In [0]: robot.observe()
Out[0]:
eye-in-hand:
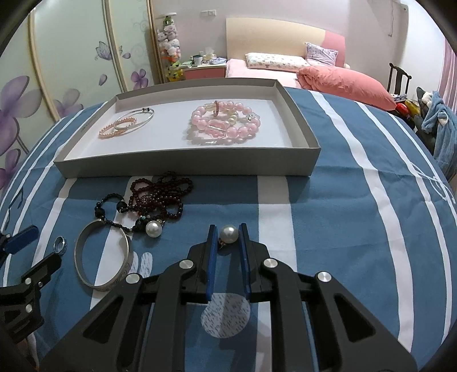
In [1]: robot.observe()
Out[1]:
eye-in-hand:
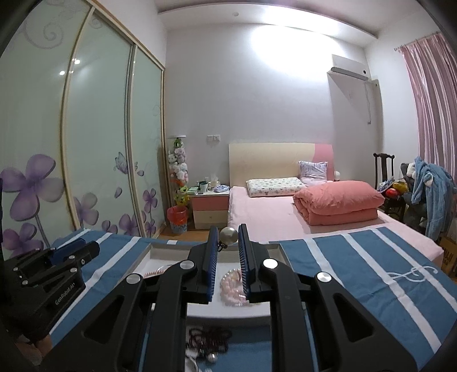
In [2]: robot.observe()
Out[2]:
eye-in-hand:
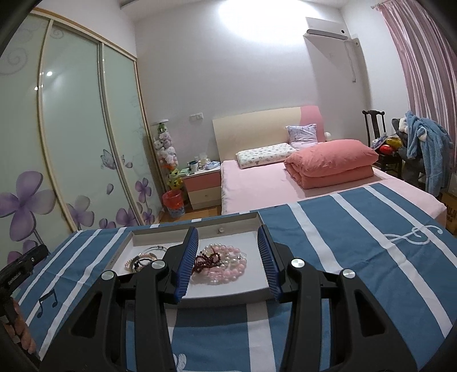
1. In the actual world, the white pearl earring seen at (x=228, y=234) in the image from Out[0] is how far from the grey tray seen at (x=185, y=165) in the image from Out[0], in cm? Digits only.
7.4
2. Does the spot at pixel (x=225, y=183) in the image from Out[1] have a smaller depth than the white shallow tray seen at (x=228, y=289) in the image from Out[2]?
no
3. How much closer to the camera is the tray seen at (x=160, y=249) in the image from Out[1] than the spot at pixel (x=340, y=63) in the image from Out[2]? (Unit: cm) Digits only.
144.9
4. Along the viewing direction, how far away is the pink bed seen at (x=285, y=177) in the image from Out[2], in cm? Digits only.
143.9
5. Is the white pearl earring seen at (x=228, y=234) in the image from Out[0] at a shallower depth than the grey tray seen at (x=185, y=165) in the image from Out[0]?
yes
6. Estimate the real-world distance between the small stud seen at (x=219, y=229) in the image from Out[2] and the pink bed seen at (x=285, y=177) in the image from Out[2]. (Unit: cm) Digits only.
117.5
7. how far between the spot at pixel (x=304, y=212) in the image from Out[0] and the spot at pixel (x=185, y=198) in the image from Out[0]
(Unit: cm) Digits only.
10.3
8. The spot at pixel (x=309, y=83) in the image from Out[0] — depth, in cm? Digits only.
103.0
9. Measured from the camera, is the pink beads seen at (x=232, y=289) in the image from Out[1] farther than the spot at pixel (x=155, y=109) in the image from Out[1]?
no
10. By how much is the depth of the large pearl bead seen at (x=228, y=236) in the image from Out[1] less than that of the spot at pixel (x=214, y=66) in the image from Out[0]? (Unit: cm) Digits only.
142.6
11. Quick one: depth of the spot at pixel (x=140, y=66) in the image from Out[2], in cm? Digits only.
186.8
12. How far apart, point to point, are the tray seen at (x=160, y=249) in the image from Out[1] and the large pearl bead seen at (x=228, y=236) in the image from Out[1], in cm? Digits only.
35.8
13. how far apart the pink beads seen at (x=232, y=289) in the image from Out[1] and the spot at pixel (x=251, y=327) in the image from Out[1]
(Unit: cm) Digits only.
8.8
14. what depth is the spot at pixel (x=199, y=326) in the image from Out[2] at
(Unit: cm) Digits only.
18.2
